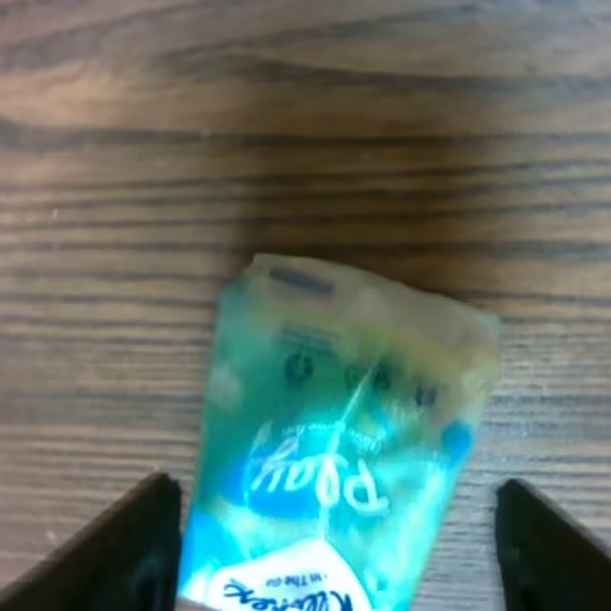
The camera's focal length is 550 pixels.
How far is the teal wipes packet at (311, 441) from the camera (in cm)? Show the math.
True size ≈ 4.6 cm
Opposite edges: (204, 424), (460, 467)
Apparent size = √((460 - 204)² + (467 - 424)²) = 260 px
Depth = focal length × true size / apparent size = 550 × 4.6 / 260 = 9.7 cm
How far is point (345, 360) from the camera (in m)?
0.092
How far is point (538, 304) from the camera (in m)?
0.113
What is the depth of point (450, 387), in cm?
9.5
